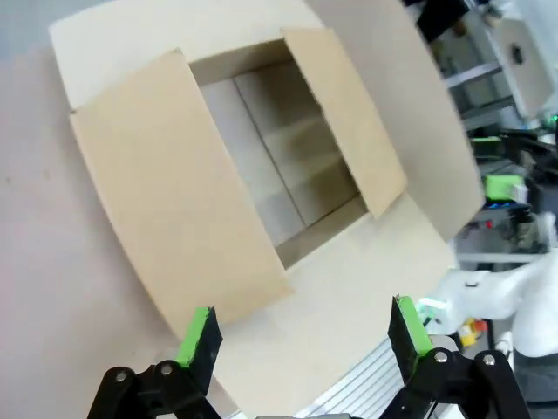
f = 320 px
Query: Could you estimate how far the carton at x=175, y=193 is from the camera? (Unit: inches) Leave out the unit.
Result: 10.4
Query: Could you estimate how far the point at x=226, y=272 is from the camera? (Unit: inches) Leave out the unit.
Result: 10.8
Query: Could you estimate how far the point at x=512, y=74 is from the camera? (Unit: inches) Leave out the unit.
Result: 47.0
